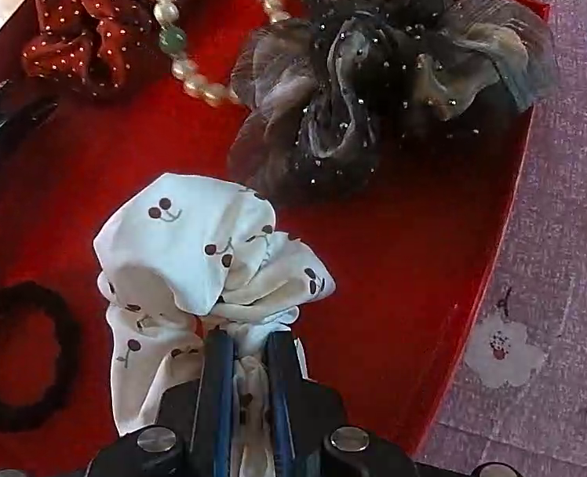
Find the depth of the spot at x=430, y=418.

4.1 in

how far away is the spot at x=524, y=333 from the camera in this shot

5.5 in

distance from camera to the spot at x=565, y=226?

5.9 in

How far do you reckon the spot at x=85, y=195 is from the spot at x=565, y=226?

7.2 in

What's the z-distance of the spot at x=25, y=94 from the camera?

8.0 in

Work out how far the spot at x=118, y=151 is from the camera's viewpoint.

7.3 in

